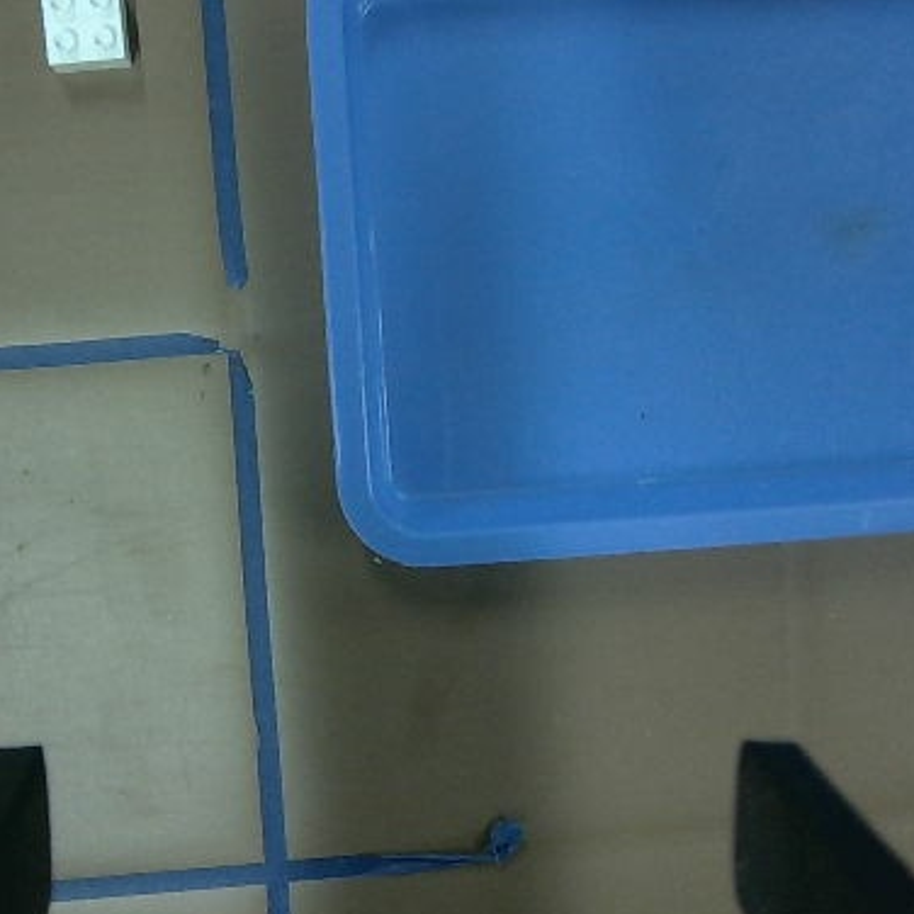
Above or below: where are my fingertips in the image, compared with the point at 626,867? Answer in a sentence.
In the image, the fingertips are above the point at 626,867.
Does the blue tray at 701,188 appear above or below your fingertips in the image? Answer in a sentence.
In the image, the blue tray at 701,188 is above the fingertips.
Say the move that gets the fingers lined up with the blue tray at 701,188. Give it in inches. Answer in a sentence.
The gripper is lined up with the blue tray at 701,188 once it moves 6.2 in right and 3.7 in up.
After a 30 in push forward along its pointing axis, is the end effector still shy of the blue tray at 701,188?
no
